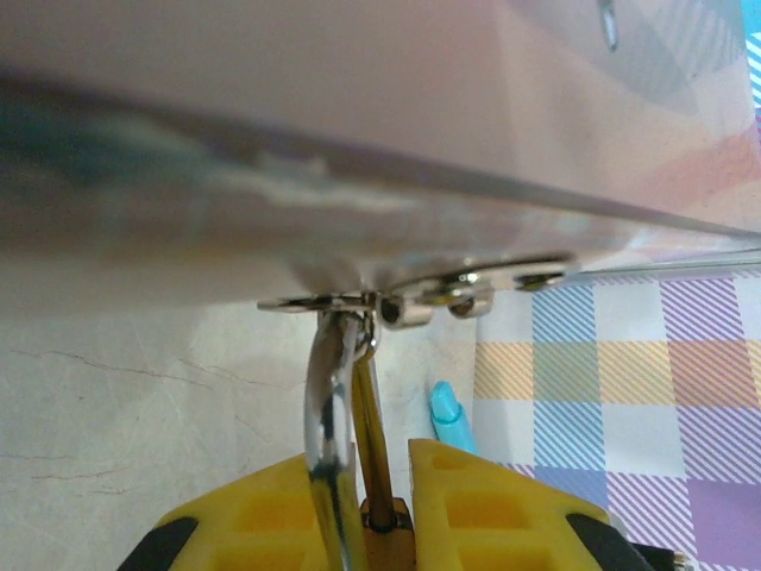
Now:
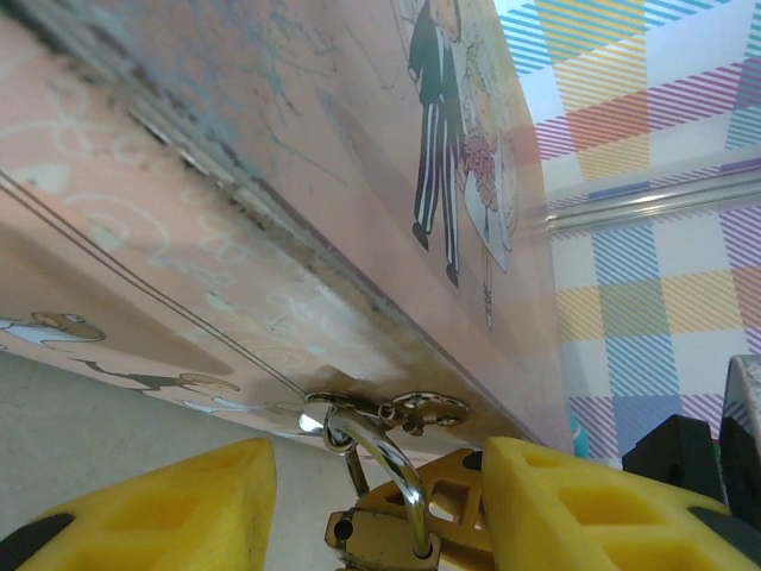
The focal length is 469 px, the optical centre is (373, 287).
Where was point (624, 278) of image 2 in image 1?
[560, 338]
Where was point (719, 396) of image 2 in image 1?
[646, 478]
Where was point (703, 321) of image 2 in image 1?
[635, 393]
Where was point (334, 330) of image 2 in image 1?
moved
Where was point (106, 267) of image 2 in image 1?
moved
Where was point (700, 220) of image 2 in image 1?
[641, 287]
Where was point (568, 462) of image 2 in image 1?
on the gripper
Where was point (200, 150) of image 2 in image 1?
moved
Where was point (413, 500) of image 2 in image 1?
moved
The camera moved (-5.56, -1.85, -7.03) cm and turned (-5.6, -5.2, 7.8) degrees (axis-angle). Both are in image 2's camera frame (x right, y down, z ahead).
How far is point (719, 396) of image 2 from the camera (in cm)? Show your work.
Match in image 1: (646, 478)
Lens distortion: small
Without the rotation = (646, 478) rotated by (5.6, 5.2, -7.8) degrees = (718, 394)
Shift in y = 394 - 396 = -2 px, too small to triangulate
Estimated depth ≈ 63.0 cm
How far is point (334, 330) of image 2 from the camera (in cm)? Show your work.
Match in image 1: it moved, so can't triangulate
Estimated depth ≈ 7.5 cm
